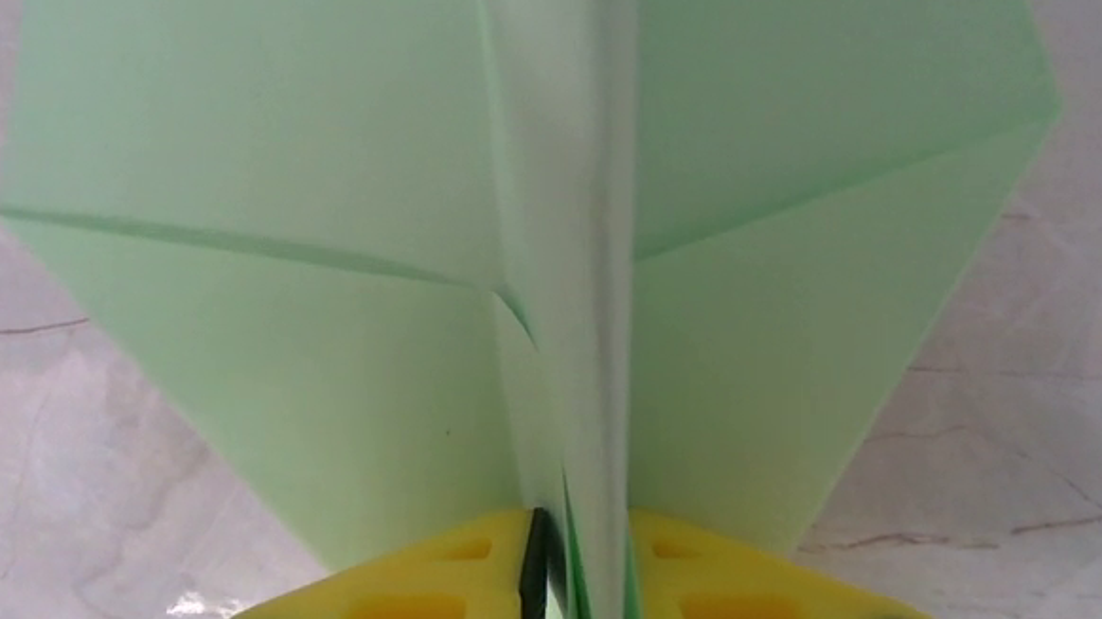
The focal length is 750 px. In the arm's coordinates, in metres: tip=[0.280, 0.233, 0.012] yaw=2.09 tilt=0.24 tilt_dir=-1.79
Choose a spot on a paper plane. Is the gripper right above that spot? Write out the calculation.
Paper plane: pixel (305, 93)
Going straight down, the gripper lands at: (571, 546)
Error right in the picture ≈ -0.029 m
Error up in the picture ≈ 0.056 m
Picture right, in the arm's axes = (cos(yaw), sin(yaw)) = (cos(2.09), sin(2.09)) = (-0.496, 0.868)
Picture up, in the arm's axes = (-sin(yaw), cos(yaw)) = (-0.868, -0.496)
Move = error right × picture right + error up × picture up = -0.029 × (-0.496, 0.868) + 0.056 × (-0.868, -0.496) = (-0.034, -0.053) m
New position = tip + move = (0.280, 0.233) + (-0.034, -0.053) = (0.246, 0.180) m
Length of the move = √((-0.034)² + (-0.053)²) = 0.063 m
Lined up (within 0.02 m)? 0.063 ≥ 0.02, so no
